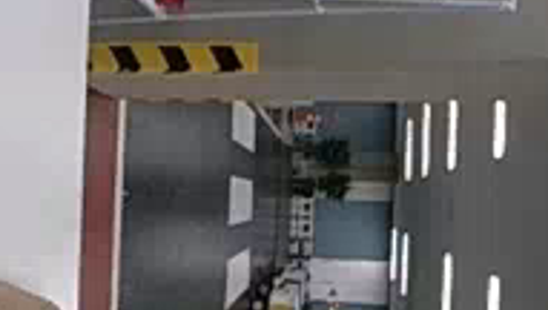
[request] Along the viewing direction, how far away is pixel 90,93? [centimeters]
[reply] 274.7 centimeters
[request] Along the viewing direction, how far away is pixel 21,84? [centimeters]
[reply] 52.4 centimeters
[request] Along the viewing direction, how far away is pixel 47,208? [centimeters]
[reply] 57.6 centimeters
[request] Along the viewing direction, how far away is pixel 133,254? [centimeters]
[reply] 344.7 centimeters
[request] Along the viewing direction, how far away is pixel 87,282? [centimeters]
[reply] 275.3 centimeters
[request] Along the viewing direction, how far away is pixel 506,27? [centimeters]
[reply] 212.9 centimeters
